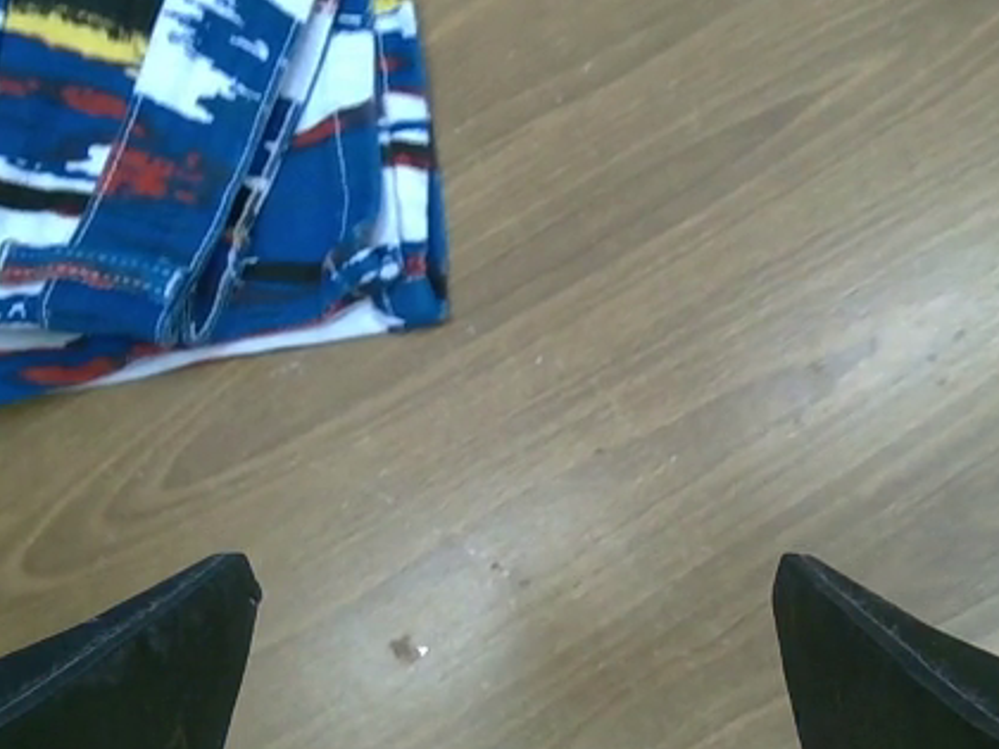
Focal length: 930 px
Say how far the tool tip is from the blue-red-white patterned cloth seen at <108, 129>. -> 22.9 centimetres
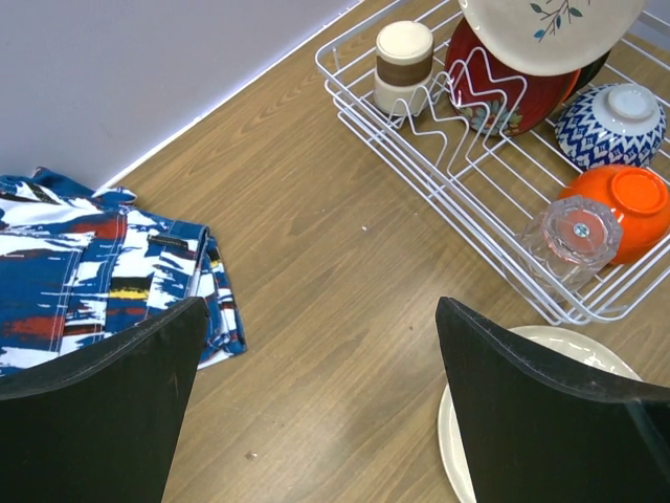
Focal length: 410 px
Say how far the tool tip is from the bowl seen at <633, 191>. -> 39.8 centimetres
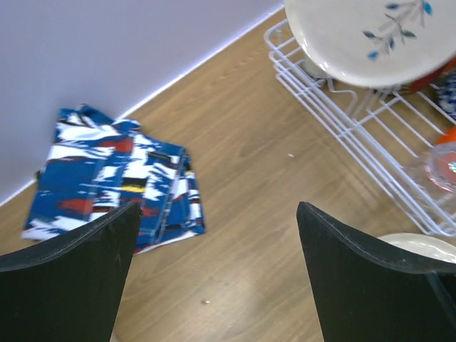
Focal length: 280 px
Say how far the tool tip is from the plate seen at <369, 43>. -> 28.4 centimetres
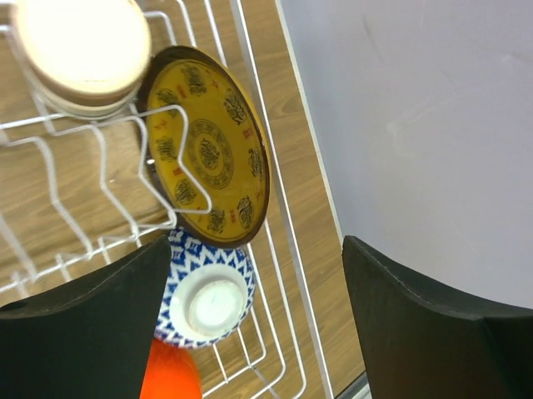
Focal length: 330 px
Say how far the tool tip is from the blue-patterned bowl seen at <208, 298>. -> 13.7 centimetres
